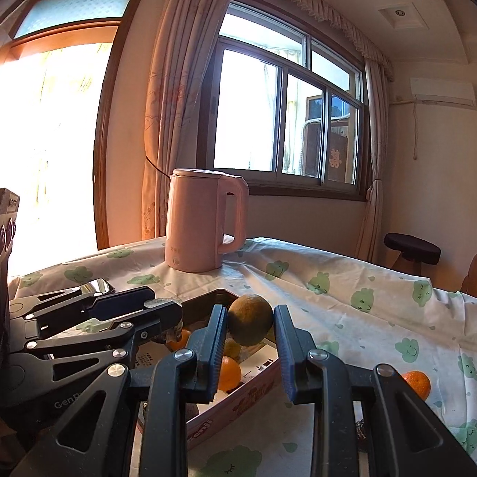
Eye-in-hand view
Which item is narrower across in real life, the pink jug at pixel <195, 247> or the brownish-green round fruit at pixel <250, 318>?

the brownish-green round fruit

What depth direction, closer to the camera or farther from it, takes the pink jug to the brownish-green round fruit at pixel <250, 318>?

closer

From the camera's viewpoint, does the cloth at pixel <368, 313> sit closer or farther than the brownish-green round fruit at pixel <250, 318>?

farther

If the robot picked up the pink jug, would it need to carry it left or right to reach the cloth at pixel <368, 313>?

right

